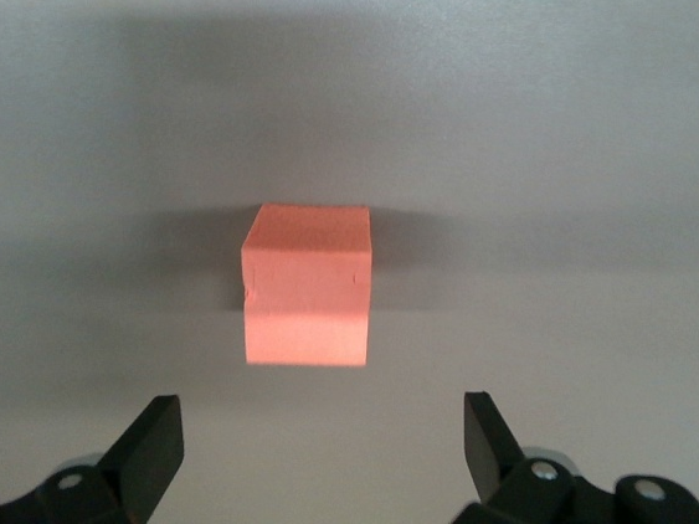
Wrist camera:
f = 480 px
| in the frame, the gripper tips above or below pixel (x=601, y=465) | above |
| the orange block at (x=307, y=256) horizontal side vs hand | left |
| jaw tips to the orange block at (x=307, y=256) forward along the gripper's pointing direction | 0.06 m |
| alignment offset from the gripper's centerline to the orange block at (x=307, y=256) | left: 0.01 m; up: 0.04 m |
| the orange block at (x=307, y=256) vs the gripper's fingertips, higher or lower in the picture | higher |
